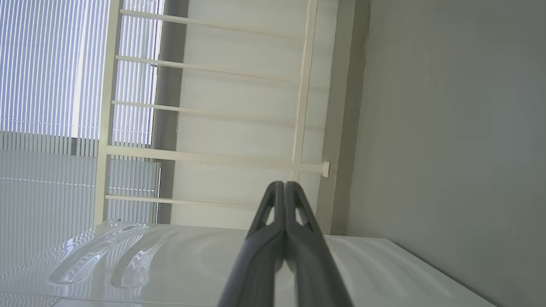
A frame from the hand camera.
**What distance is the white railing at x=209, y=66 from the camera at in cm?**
Around 121 centimetres

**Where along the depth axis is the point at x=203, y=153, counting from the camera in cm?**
Around 124 centimetres

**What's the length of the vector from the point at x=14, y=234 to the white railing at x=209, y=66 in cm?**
Around 128 centimetres

